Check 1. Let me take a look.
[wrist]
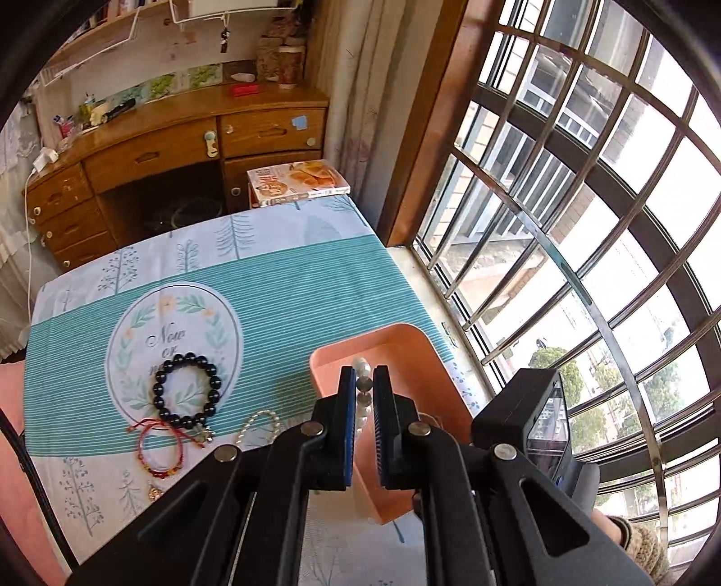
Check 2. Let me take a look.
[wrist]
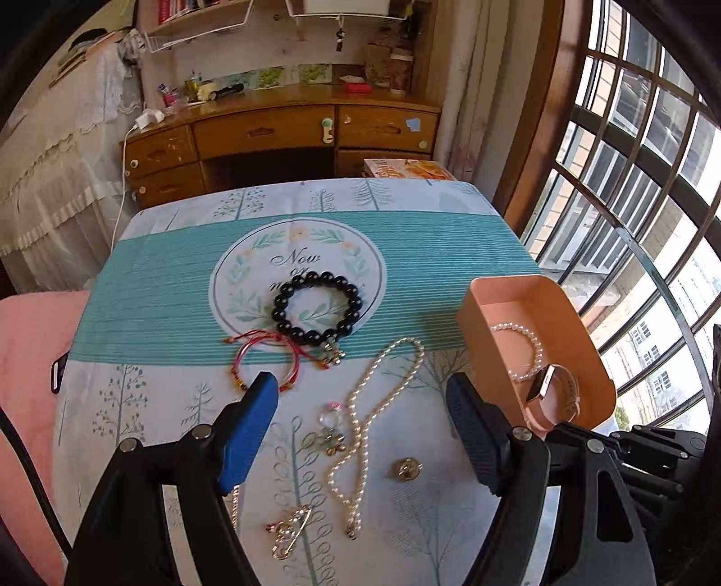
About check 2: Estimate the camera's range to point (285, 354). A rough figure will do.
Maybe 24 centimetres.
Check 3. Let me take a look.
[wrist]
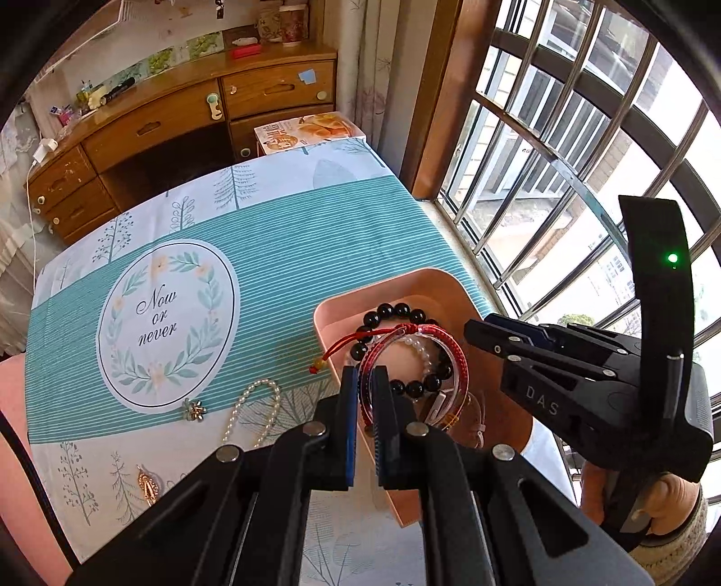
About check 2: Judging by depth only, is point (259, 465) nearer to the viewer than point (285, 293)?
yes
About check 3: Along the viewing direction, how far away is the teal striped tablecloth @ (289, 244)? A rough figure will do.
The camera is 29 centimetres from the teal striped tablecloth @ (289, 244).
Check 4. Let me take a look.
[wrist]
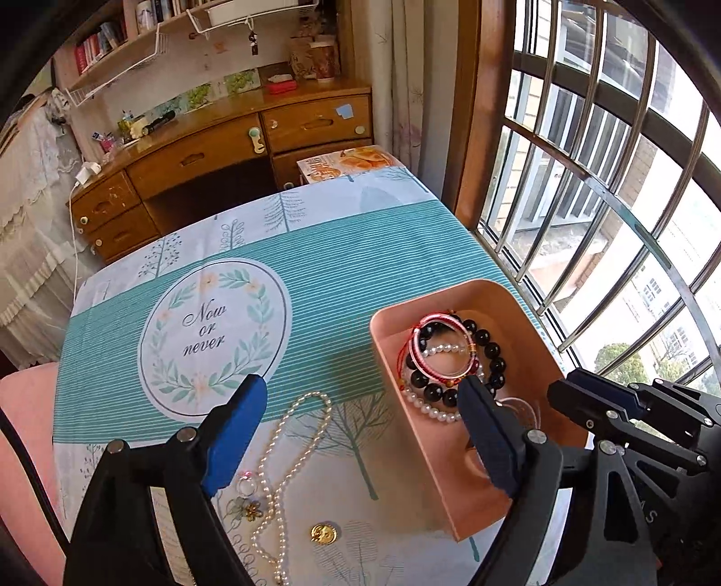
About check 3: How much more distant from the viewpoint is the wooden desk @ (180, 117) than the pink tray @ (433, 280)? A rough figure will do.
About 30 centimetres further away.
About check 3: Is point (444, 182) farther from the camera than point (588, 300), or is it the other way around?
Point (444, 182) is deeper.
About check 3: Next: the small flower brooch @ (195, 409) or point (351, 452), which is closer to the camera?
Point (351, 452), by the look of it.
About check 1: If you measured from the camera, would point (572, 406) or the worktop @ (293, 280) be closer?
The worktop @ (293, 280) is closest.
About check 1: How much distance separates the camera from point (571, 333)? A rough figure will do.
45 centimetres, roughly.
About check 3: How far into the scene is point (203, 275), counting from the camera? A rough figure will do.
It's 27 centimetres away.
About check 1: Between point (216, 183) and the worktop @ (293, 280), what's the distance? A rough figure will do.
My estimate is 71 centimetres.
